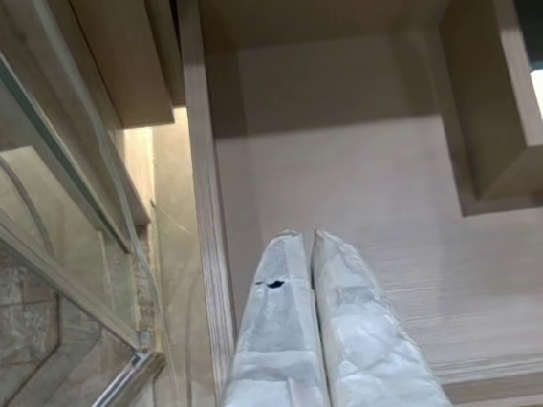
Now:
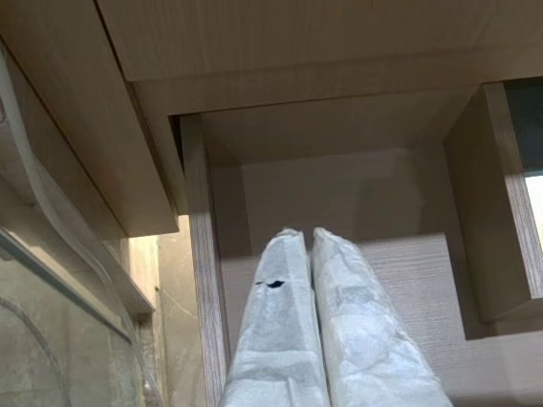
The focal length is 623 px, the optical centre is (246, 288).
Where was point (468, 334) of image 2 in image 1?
[465, 211]
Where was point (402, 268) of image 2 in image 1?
[398, 149]
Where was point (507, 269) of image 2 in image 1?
[503, 129]
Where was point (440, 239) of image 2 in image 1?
[435, 120]
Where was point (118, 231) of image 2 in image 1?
[113, 120]
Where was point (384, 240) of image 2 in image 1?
[380, 122]
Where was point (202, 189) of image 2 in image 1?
[195, 42]
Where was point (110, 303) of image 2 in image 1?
[104, 195]
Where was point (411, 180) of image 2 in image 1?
[406, 65]
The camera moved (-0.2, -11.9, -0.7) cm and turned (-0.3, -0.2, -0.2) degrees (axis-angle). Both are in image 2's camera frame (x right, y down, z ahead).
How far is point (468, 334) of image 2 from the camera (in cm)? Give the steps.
Match in image 1: (465, 211)
Lens distortion: small
Corrected for the turn = (465, 211) rotated by (0.3, 0.2, 0.2) degrees = (468, 208)
Shift in y = 208 - 334 = -126 px
Pixels from centre = 208 - 288 = -80 px
Depth = (focal length × move down - pixels from centre × move ahead) / shift = (623 × (-11.9) - (-80) × (-0.7)) / (-126) = (-7413.7 - 56) / (-126) = -7469.7 / (-126) = 59.3 cm
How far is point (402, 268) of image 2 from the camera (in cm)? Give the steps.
Match in image 1: (398, 149)
Lens distortion: small
Corrected for the turn = (398, 149) rotated by (0.3, 0.2, 0.2) degrees = (401, 146)
Shift in y = 146 - 268 = -122 px
Pixels from centre = 146 - 288 = -142 px
Depth = (focal length × move down - pixels from centre × move ahead) / shift = (623 × (-11.9) - (-142) × (-0.7)) / (-122) = (-7413.7 - 99.4) / (-122) = -7513.1 / (-122) = 61.6 cm
